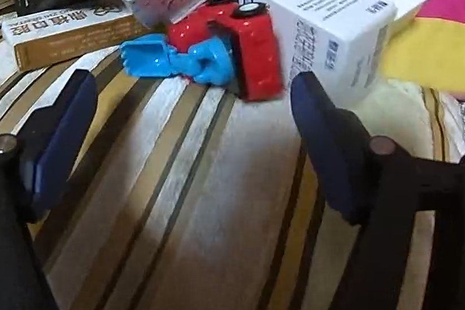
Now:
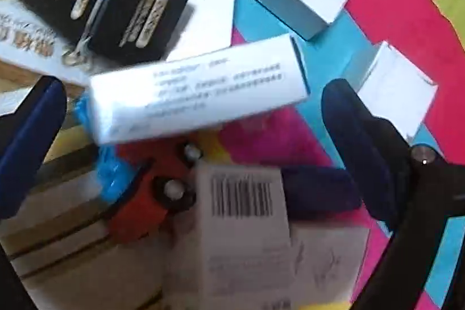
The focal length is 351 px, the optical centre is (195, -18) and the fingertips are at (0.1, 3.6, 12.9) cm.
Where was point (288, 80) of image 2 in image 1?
out of view
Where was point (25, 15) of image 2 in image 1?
[48, 12]
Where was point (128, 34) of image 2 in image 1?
out of view
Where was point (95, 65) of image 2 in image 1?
[119, 8]
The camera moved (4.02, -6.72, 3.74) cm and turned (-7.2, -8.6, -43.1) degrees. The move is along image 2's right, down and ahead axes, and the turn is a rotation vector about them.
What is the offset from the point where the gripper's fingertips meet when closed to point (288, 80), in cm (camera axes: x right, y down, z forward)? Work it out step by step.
Same point in image 1: out of view, so can't triangulate
Depth ≈ 11.0 cm
Right of the camera ≈ 3.1 cm
Down from the camera ≈ 3.3 cm
Offset = (right, down, depth) - fingertips = (3.1, 3.3, 11.0) - (0.1, 3.6, 12.9) = (3.0, -0.3, -1.9) cm
If I closed now, would that point be between the fingertips? maybe
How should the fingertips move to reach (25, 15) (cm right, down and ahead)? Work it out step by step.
Same point in image 1: (48, 12)
Lens distortion: too large to triangulate
Depth ≈ 13.9 cm
Right of the camera ≈ -7.4 cm
Down from the camera ≈ 1.5 cm
Offset = (right, down, depth) - fingertips = (-7.4, 1.5, 13.9) - (0.1, 3.6, 12.9) = (-7.5, -2.1, 1.0) cm
If I closed now, would that point be between the fingertips? no
